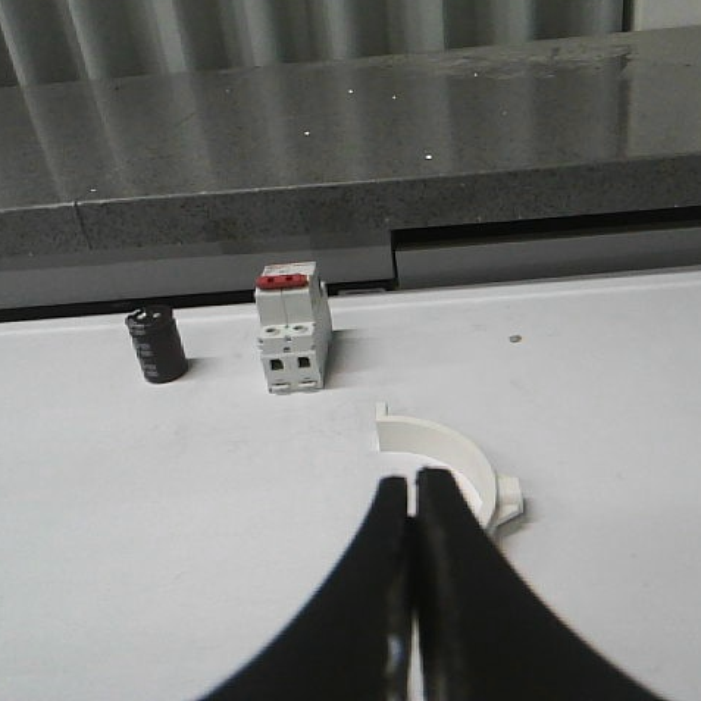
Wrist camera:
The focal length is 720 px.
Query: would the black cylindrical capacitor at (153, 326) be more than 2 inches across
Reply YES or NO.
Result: NO
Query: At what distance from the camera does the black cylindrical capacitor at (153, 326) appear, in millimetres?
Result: 478 millimetres
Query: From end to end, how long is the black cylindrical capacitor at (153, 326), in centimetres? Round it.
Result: 5 centimetres
